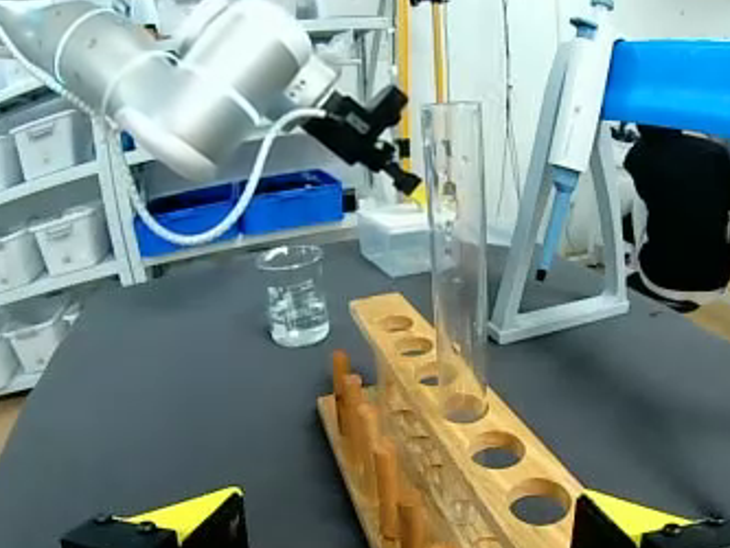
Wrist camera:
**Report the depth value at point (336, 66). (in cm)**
162.9cm.

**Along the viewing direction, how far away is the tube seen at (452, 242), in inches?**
6.0in.

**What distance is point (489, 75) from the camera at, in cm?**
240.4cm.

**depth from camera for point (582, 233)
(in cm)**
279.8cm.

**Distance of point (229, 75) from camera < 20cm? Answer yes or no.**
No.

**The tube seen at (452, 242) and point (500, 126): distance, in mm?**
2628mm.

